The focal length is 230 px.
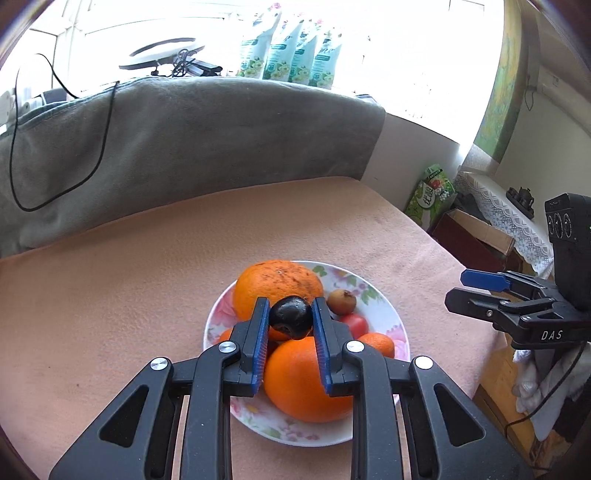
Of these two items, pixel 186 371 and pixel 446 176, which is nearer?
pixel 186 371

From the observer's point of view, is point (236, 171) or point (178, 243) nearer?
point (178, 243)

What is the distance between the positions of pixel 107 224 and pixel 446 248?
0.950m

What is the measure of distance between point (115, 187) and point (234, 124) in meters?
0.176

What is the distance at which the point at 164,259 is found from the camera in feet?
0.793

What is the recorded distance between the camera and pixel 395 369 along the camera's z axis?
0.068 m

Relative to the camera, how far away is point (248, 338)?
0.084 m

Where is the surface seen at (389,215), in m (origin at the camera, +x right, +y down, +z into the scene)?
(0.191, -0.058, 0.410)

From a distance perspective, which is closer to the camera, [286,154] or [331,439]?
[331,439]

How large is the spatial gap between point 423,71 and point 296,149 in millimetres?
1870

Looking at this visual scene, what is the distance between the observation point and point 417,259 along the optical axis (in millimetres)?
322

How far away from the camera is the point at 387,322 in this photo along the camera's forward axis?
7.86 inches

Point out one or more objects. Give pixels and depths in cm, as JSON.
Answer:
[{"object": "dark fruit", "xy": [291, 316], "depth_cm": 10.6}]

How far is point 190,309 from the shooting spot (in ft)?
0.674

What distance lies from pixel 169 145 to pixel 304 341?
0.850 ft

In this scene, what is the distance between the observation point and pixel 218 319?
7.04 inches

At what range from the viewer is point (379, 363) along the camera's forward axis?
6.8 centimetres

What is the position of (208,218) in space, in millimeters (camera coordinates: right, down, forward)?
(-117, -39, 307)
